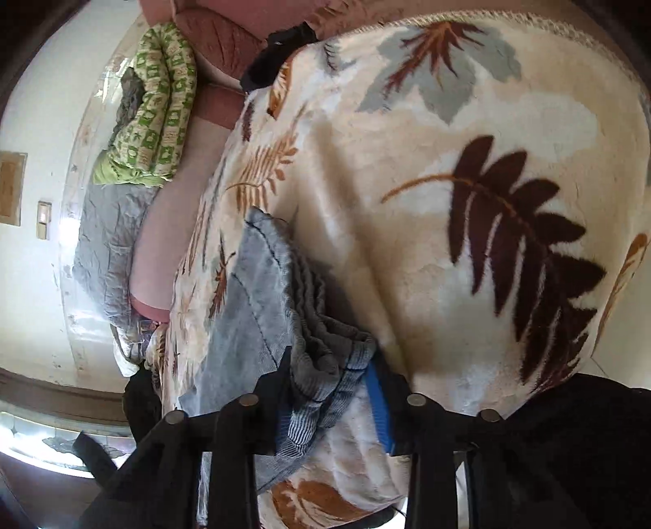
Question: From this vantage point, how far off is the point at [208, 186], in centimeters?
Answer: 51.6 centimeters

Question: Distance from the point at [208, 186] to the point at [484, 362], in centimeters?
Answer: 62.0 centimeters

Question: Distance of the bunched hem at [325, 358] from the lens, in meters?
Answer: 0.106 meters

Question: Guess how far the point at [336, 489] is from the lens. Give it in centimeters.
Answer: 11.8 centimeters

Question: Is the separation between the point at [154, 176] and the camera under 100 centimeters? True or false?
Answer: True

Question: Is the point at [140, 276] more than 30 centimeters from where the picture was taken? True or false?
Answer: True

